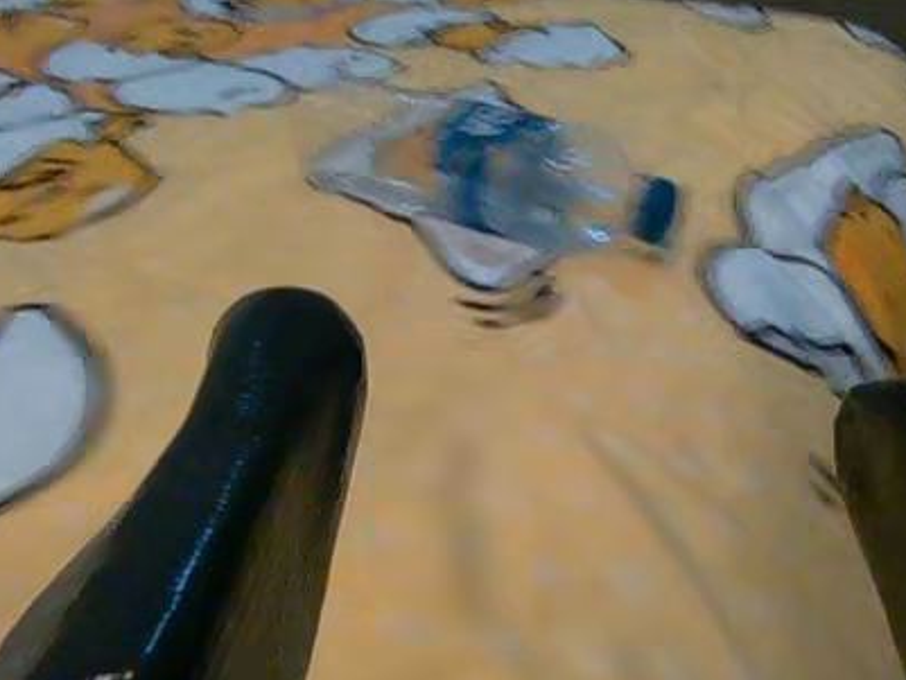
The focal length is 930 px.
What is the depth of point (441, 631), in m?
0.241
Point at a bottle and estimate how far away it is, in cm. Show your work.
Position in the image: (543, 184)
Endpoints: (440, 151), (672, 226)
Size in the image = sqrt((672 - 440)**2 + (226 - 151)**2) = 244 px
True size ~ 11.3 cm
Distance = focal length * true size / size in the image = 930 * 11.3 / 244 = 43.1 cm
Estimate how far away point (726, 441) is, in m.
0.332
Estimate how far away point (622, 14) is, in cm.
82.7
